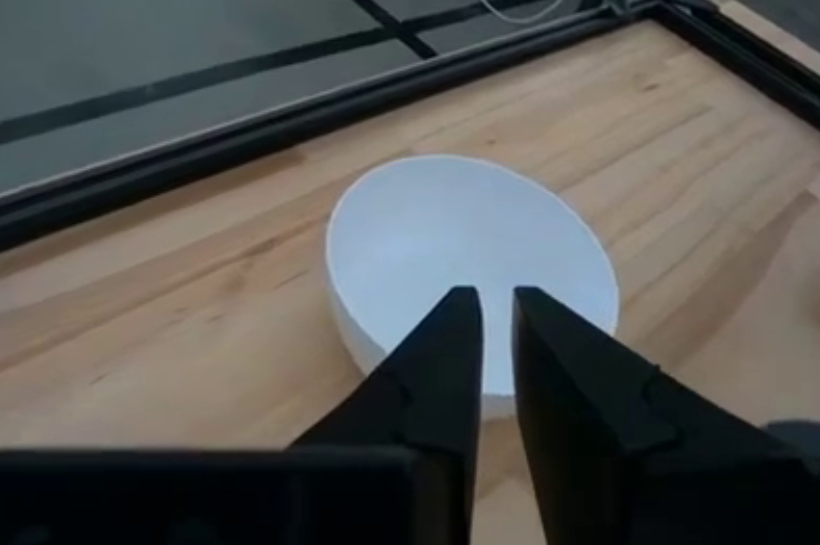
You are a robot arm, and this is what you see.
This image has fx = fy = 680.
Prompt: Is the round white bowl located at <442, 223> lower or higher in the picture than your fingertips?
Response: higher

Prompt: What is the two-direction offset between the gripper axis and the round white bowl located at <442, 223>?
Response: 1.0 cm left; 9.5 cm down

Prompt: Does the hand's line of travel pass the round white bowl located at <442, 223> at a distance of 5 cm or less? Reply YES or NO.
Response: NO

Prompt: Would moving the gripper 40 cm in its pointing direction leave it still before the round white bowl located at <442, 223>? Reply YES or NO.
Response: NO

